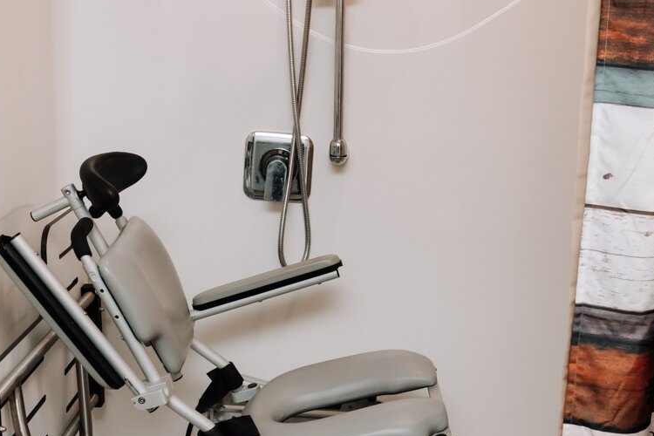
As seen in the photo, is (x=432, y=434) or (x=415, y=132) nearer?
(x=432, y=434)

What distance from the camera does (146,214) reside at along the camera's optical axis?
255 cm

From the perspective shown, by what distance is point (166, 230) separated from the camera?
8.38 ft

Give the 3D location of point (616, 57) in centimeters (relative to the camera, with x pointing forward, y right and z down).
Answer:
(145, 43, -24)

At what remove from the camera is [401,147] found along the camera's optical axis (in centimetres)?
249

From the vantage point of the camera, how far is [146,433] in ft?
8.65

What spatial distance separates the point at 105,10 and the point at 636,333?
61.1 inches

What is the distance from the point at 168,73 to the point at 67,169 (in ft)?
1.15

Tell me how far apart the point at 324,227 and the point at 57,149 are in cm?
69

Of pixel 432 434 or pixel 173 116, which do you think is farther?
pixel 173 116

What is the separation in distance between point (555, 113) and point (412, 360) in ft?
2.40

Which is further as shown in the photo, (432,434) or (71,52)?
(71,52)

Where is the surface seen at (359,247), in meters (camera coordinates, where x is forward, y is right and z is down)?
(2.54, 0.09, 0.08)

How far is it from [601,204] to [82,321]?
3.29 ft

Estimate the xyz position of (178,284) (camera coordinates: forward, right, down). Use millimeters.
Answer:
(2222, -327, 149)

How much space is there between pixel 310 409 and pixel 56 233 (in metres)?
0.77

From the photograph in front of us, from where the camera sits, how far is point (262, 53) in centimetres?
246

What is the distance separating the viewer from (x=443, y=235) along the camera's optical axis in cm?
252

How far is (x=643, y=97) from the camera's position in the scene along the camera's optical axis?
4.75ft

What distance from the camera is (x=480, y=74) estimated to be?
2445 millimetres

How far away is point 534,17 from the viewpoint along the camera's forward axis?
94.8 inches
